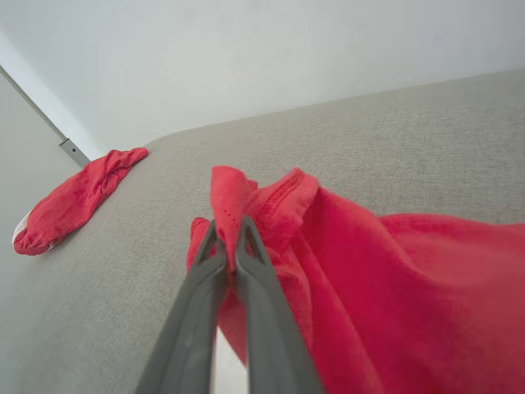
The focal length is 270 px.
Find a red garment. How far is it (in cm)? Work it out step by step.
Location: (62, 212)
Endpoints: (15, 249), (144, 147)
Span in the image = √((144 - 15)² + (249 - 147)²) = 164 px
Real span ≈ 25.6 cm
Distance from the camera = focal length × real span / span in the image = 270 × 25.6 / 164 = 42.1 cm
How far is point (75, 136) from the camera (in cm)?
108.2
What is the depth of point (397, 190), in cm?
19.4
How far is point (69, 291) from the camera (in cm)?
29.8
